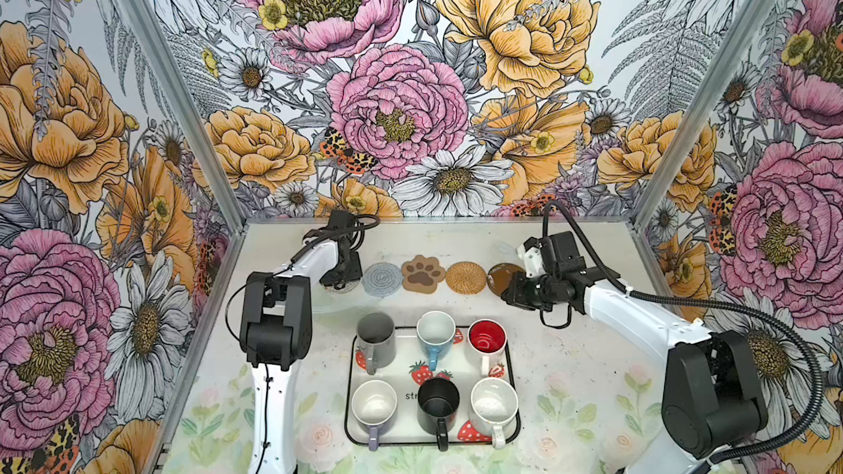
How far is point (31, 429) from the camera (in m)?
0.61
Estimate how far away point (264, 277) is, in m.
0.64
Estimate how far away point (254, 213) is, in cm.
127.5
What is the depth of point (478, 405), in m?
0.87
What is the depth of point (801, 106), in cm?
75.7
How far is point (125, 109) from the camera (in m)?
0.81
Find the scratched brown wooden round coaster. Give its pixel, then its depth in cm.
(499, 275), 112.0 cm
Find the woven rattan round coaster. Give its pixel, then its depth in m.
(467, 278), 1.112 m
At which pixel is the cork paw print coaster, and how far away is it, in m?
(419, 275), 1.119 m
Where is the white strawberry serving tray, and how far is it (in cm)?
(388, 406), 87.2 cm
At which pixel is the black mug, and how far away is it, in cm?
(438, 399), 87.9 cm
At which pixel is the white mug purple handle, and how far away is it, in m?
(374, 402), 0.869 m
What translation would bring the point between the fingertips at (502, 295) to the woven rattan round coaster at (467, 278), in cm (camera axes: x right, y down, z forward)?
-5.7, -3.0, 18.1
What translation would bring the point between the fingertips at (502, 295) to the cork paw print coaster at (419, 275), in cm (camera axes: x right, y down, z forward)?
-18.4, -3.8, 18.8
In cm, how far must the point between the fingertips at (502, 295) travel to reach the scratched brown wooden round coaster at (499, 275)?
19.5
